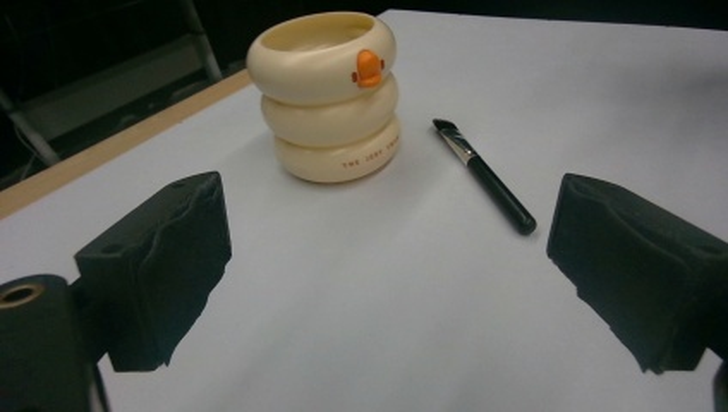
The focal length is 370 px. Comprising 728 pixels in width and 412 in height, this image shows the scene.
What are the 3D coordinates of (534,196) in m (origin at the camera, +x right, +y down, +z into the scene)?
(0.116, -0.006, 0.248)

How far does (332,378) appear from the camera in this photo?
0.173 metres

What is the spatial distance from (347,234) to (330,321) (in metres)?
0.063

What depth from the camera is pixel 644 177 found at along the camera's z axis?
0.250 metres

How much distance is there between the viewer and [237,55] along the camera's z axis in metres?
2.350

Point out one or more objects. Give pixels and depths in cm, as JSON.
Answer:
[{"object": "small orange beak", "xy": [368, 69], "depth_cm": 22.4}, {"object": "black makeup brush", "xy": [486, 175], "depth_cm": 25.5}]

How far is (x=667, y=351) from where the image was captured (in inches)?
2.60

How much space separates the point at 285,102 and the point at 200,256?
7.04 inches

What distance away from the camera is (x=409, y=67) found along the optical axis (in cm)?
43.4

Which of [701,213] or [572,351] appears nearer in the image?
[572,351]

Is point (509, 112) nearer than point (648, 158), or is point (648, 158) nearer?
point (648, 158)

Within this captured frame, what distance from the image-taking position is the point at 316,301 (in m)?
0.206

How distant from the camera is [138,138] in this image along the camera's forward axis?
41.7 centimetres

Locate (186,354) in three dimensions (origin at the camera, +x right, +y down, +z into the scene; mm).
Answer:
(-91, 77, 190)

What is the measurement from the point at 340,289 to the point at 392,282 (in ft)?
0.096

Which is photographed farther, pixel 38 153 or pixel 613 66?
pixel 38 153

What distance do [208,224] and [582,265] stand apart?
0.278 ft

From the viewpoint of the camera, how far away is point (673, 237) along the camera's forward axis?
0.064 m
